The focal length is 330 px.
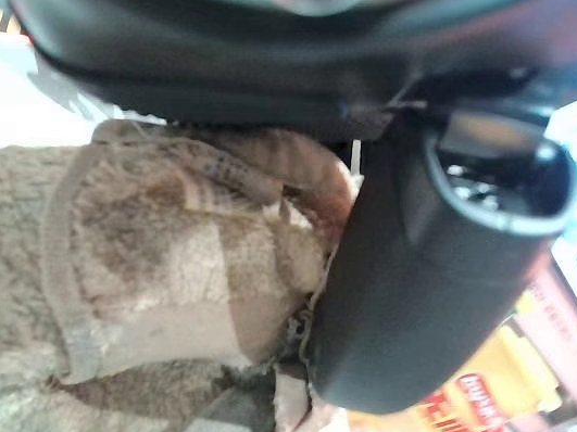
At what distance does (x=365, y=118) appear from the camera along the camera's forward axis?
6.7cm

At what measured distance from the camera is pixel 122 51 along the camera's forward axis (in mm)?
56

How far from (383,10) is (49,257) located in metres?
0.082

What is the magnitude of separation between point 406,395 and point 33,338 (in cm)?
8.5

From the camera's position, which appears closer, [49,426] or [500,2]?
[500,2]

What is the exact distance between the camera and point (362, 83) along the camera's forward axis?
5.7 cm

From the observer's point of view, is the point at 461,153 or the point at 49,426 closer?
the point at 461,153

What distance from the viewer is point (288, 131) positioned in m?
0.076

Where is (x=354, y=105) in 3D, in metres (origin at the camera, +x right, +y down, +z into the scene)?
(0.013, -0.021, 0.063)

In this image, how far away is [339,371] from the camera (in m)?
0.076

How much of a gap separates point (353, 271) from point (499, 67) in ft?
0.147

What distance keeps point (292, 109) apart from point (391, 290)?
4.1cm

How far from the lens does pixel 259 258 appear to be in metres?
0.078

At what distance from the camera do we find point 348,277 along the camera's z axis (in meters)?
0.071

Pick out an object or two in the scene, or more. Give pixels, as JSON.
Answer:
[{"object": "bunched cloth", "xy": [141, 262]}]

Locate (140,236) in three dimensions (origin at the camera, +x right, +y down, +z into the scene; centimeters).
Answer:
(-3.4, 0.5, 7.9)

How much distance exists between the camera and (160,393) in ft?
0.281
